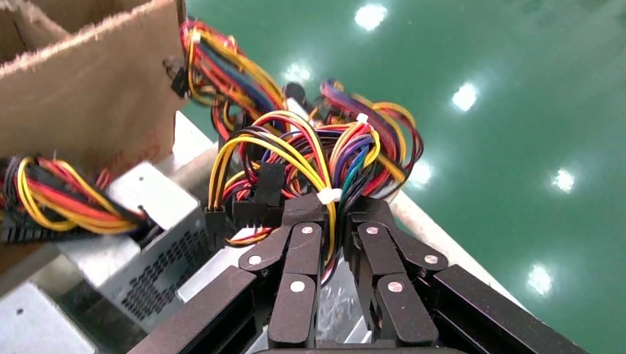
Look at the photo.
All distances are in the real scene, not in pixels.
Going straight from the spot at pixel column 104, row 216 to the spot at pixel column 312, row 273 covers 18.7 cm.
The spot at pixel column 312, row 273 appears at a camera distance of 9.4 cm.
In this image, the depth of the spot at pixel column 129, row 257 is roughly 22.9 cm.
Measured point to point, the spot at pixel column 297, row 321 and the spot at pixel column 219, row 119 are 23.4 cm apart.
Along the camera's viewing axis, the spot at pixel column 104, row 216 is 22.5 cm out.
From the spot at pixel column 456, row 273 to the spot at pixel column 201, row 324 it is 6.6 cm.
